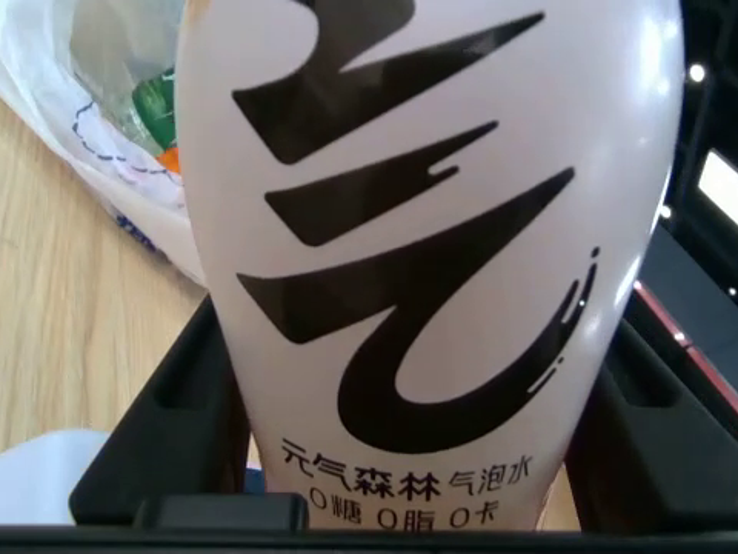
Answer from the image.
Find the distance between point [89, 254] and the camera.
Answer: Point [89, 254] lies at roughly 10.3 in from the camera.
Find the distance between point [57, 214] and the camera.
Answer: Point [57, 214] lies at roughly 10.0 in from the camera.
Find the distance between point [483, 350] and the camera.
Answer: Point [483, 350] lies at roughly 2.6 in from the camera.
